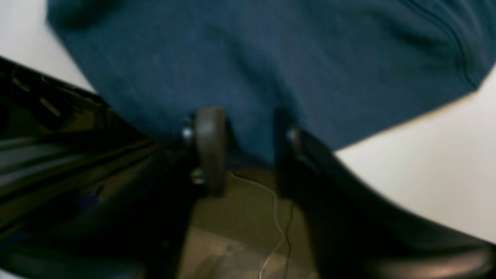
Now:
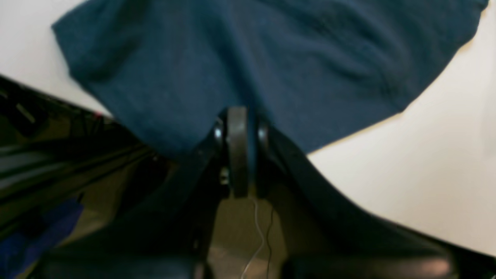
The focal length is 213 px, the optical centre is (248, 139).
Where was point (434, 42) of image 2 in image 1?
out of view
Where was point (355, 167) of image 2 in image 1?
[413, 162]
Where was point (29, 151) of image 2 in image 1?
[42, 143]
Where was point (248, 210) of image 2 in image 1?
[268, 205]
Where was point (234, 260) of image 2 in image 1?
[253, 254]
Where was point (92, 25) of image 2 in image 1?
out of view
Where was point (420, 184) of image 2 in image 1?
[495, 184]
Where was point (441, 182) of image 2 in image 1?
out of view
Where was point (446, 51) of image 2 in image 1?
out of view
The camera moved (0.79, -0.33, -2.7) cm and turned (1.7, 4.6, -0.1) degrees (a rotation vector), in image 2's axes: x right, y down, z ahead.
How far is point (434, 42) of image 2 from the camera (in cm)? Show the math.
Match in image 1: out of view, so can't triangulate
Depth ≈ 16.1 cm
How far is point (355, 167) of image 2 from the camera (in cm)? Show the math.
Match in image 1: (413, 162)
Lens distortion: small
With the camera's turn undone = (413, 162) rotated by (-1.7, -4.6, 0.1) degrees = (388, 167)
Shift in x = 388 − 355 = 33 px
Pixels from centre = 388 − 248 = 140 px
Depth = (focal length × move right − pixels from centre × move ahead) ÷ shift = (213 × 0.79 − 140 × (-2.7)) ÷ 33 = (168.27 − (-378)) ÷ 33 = 546.27 ÷ 33 = 16.6 cm
